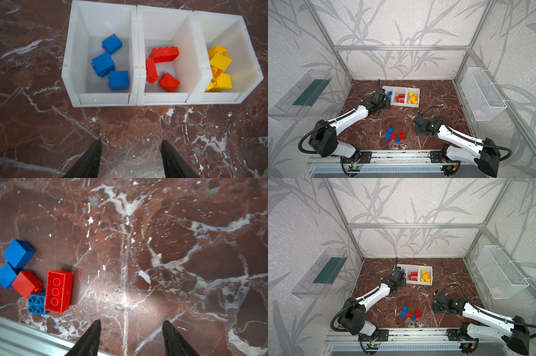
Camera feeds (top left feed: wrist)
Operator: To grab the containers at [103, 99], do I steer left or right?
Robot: From what I can see, left.
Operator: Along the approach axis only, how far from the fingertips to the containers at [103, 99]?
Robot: About 3.9 inches along the axis.
